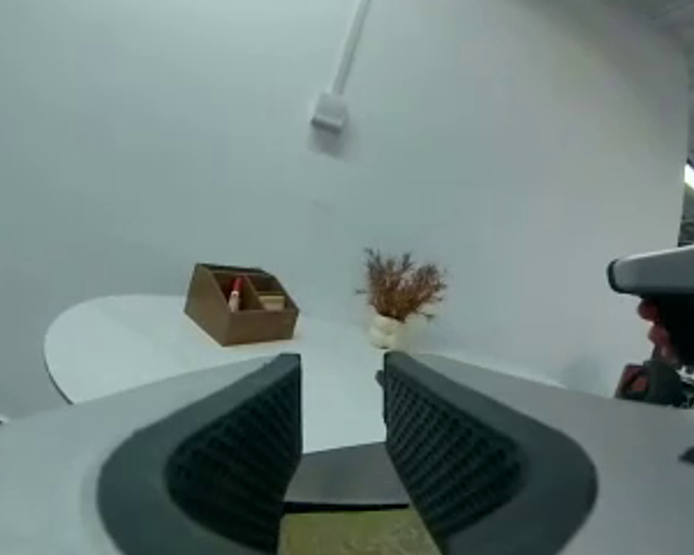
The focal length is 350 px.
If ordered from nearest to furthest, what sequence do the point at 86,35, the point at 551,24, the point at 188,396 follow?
the point at 188,396 → the point at 86,35 → the point at 551,24

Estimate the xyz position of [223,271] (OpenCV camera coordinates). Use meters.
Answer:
(-0.283, -0.006, 0.785)

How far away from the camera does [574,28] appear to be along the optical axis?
3.609 ft

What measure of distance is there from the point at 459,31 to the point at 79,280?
4.840 ft

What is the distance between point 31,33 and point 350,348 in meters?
1.34

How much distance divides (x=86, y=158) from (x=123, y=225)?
0.23 metres

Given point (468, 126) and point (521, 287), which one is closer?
point (468, 126)

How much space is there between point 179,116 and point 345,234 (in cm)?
59.8

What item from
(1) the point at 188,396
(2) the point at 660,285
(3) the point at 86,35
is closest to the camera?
(1) the point at 188,396

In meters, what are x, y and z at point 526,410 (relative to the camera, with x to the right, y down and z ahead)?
(0.042, 0.034, 0.080)

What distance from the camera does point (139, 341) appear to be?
58.5 centimetres

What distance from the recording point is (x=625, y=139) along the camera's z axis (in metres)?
1.28

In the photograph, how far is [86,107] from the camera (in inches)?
30.52

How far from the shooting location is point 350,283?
3.523ft

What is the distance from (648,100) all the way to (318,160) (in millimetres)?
1754

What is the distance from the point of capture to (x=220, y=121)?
87.7 centimetres

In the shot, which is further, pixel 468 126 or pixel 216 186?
pixel 468 126

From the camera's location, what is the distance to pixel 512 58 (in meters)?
1.05

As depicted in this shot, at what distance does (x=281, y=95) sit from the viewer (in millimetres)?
898

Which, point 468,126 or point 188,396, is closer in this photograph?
point 188,396

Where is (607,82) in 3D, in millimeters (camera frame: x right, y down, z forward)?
(1207, -816, 1194)

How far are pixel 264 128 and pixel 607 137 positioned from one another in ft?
4.74

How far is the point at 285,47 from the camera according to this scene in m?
0.86
